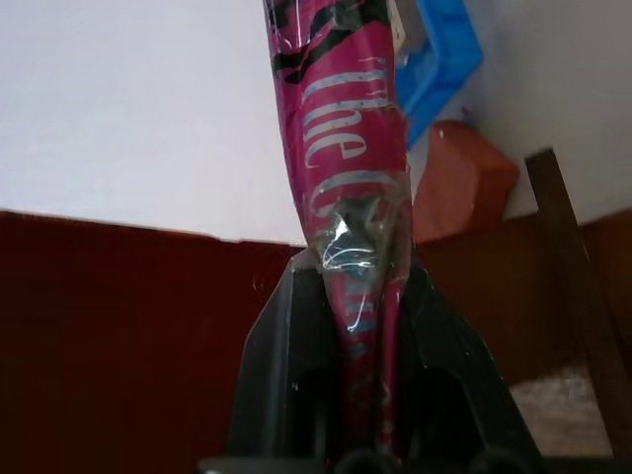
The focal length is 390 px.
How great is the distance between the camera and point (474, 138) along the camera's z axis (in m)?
0.417

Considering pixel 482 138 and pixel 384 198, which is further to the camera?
pixel 482 138

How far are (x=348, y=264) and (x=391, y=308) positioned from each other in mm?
10

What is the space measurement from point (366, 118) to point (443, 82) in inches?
15.88

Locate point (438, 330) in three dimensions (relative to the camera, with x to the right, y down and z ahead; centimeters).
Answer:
(1.9, 1.4, 6.1)

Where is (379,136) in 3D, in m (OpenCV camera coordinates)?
(0.012, -0.019, 0.071)

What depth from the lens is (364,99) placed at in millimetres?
72

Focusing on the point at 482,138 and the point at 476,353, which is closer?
the point at 476,353

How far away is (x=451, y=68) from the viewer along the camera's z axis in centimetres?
40.0

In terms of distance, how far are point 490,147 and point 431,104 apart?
9.7 cm

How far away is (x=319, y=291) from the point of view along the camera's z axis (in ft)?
0.221

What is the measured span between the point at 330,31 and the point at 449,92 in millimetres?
421

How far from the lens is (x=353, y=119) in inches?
2.80

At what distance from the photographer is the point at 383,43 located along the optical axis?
75mm

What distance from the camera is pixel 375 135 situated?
71 millimetres

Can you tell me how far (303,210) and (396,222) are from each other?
0.017m

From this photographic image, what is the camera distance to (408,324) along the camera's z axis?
6.2 cm

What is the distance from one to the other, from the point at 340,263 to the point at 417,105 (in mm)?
435

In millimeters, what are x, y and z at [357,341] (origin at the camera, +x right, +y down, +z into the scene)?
(7, 17, 63)

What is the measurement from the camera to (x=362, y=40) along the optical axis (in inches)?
2.88
